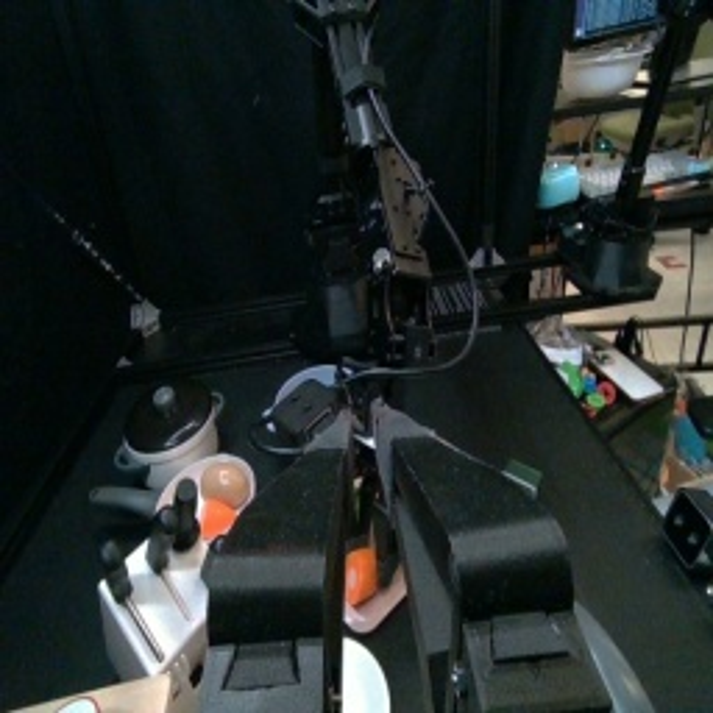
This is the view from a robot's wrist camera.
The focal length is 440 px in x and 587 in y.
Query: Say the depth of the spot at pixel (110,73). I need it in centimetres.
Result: 85.9 centimetres
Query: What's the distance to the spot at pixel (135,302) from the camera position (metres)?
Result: 0.978 metres
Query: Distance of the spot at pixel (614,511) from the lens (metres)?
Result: 0.504 metres
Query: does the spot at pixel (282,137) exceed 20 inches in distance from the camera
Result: yes
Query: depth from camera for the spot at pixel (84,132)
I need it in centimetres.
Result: 86.1 centimetres
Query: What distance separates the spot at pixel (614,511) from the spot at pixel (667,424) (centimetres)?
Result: 58.8 centimetres
